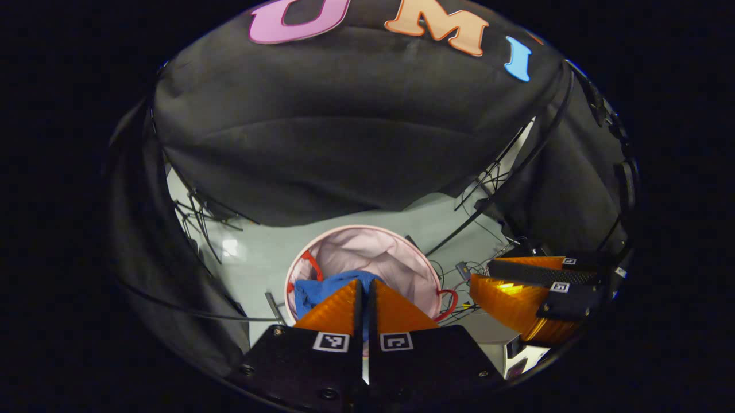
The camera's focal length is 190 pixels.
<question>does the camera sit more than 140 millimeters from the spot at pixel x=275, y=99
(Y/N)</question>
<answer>Y</answer>
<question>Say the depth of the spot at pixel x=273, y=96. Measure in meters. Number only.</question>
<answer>0.335</answer>
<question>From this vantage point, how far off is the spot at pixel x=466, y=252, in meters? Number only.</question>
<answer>0.994</answer>
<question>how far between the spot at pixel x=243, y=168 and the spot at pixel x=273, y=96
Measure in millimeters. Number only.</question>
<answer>293</answer>
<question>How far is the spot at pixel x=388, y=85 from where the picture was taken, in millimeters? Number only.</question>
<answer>365</answer>
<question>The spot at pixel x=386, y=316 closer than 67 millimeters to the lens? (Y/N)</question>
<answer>N</answer>
